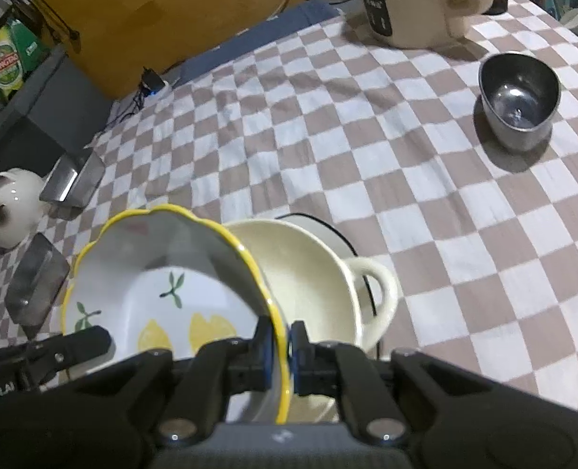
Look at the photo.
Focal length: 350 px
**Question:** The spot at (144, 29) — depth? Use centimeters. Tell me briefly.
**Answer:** I'd estimate 95.8 centimeters.

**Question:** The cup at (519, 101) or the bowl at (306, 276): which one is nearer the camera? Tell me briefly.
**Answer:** The bowl is closest.

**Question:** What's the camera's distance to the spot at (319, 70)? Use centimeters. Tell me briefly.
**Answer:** Approximately 43.1 centimeters.

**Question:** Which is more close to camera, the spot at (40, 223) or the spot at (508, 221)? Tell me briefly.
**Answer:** Closer: the spot at (508, 221)

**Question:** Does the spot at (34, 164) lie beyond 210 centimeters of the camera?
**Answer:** nope

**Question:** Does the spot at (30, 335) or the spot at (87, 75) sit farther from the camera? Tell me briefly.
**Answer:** My answer is the spot at (87, 75).

